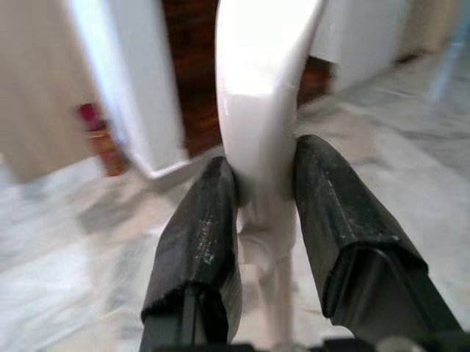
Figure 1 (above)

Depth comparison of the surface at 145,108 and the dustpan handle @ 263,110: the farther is the surface at 145,108.
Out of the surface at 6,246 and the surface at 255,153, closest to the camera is the surface at 255,153.
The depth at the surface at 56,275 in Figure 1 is 36.0 inches.
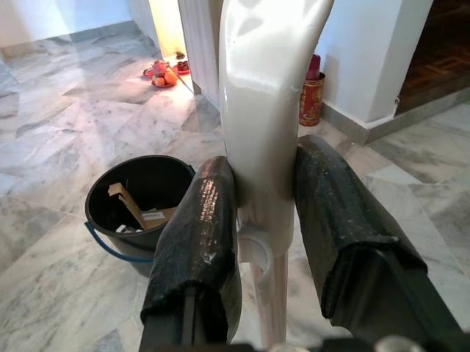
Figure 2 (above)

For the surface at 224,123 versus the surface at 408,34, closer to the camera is the surface at 224,123.
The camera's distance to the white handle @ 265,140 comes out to 3.1 inches.
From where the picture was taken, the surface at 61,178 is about 49.5 inches away.
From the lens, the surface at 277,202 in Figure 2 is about 3.6 inches away.
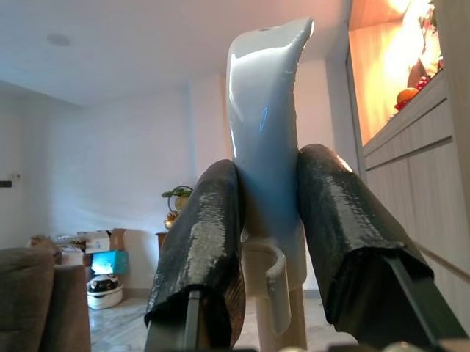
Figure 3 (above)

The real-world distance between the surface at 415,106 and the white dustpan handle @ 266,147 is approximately 40.0 inches.
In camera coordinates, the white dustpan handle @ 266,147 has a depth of 3.4 inches.
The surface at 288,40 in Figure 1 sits 2.7 inches from the camera.
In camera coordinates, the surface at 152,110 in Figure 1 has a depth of 38.1 inches.
